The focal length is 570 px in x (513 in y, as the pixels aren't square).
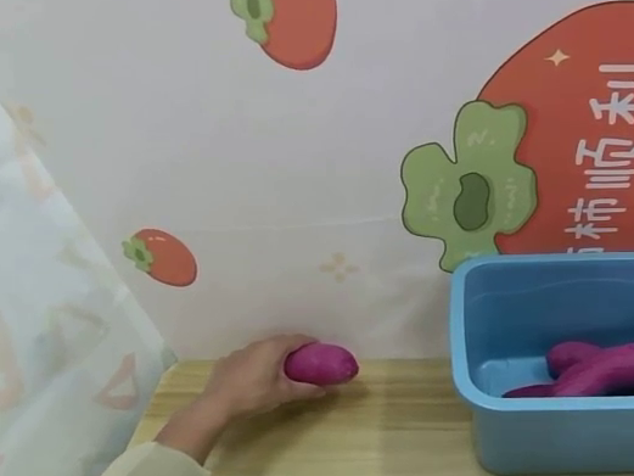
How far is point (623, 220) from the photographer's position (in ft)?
1.808

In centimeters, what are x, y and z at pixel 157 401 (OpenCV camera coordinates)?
(-19.2, 22.5, 74.7)

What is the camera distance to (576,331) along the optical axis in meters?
0.649

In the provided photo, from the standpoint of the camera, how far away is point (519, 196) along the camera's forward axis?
0.552 metres

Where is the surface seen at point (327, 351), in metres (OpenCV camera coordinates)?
(0.009, 0.140, 0.645)

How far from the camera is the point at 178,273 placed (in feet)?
2.183

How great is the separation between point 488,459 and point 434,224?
280mm

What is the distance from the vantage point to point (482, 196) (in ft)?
1.824

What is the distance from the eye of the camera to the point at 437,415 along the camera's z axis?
63.7cm

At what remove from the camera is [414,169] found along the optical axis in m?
0.535

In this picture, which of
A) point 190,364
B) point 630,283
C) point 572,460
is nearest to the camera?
point 572,460

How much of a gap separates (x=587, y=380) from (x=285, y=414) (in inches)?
14.46

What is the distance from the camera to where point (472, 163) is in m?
0.530

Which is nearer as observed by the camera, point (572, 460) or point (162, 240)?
point (572, 460)

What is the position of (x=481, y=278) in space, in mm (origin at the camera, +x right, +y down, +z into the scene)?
(181, 47, 618)

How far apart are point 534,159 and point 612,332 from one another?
0.928 ft

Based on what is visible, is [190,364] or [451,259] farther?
[190,364]

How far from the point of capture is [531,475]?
1.790ft

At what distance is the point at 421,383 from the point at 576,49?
0.444 m

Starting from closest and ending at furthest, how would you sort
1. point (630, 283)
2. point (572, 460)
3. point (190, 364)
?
point (572, 460) < point (630, 283) < point (190, 364)

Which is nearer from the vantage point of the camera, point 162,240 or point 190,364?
point 162,240

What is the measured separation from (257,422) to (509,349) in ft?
1.083

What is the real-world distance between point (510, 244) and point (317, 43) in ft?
0.990
